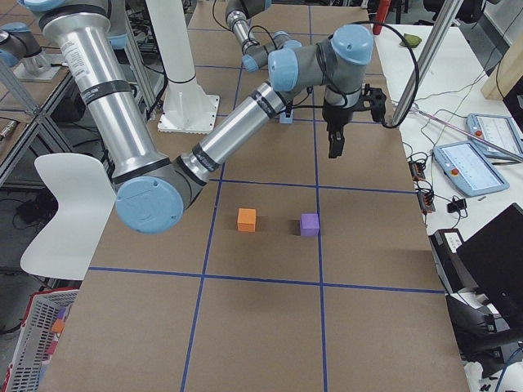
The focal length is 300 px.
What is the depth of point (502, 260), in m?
0.841
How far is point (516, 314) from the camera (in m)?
0.862
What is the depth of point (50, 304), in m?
1.668
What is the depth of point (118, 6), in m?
0.659
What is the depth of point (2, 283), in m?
1.727
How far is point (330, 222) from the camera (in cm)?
113.7
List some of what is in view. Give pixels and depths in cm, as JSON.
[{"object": "orange circuit board", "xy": [426, 198], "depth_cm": 127.6}, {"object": "white plastic basket", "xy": [46, 313], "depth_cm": 166.0}, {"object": "black monitor", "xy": [493, 256], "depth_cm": 86.5}]
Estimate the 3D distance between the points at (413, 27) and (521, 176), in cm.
135.4
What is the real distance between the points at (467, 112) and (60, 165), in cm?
211.4
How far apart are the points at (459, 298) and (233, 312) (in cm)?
78.1
